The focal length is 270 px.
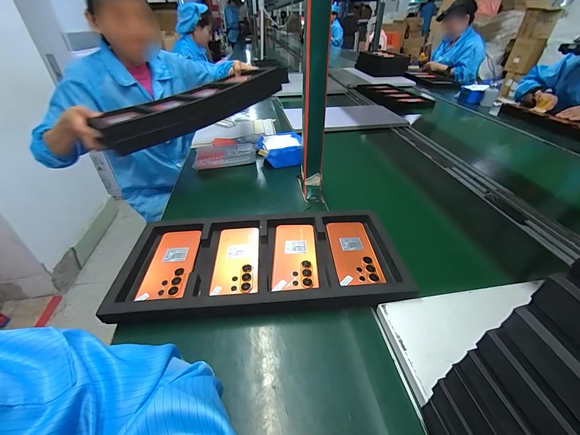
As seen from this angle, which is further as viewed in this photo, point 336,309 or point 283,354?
point 336,309

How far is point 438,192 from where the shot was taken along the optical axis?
4.215ft

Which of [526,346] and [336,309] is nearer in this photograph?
[526,346]

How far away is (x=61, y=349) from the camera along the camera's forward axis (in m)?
0.207

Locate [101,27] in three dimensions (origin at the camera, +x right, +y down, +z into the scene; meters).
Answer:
(-0.530, -0.534, 0.752)

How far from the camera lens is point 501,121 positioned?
1310 mm

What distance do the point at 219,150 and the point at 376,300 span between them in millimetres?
633

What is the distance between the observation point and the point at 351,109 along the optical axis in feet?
4.233

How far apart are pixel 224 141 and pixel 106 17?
1.452 feet

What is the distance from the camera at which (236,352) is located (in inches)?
14.65

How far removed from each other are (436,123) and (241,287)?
1.736m

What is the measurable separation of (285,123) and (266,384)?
1019 millimetres

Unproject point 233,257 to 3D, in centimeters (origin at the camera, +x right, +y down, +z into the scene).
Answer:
(-10.3, 7.4, 48.8)

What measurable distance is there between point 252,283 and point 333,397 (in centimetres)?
19.6

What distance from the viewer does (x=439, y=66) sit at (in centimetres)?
200.3

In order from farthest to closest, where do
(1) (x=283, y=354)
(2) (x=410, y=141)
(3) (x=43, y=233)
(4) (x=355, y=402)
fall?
(3) (x=43, y=233) → (2) (x=410, y=141) → (1) (x=283, y=354) → (4) (x=355, y=402)

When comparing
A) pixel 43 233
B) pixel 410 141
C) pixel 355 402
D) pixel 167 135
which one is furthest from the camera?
pixel 43 233

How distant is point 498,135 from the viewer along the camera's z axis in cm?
135.1

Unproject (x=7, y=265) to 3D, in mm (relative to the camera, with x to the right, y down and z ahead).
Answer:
(-1263, 216, 1192)

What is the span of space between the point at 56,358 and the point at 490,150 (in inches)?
70.45

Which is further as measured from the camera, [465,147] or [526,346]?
[465,147]

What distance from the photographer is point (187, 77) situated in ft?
3.302

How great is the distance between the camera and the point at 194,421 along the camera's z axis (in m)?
0.186
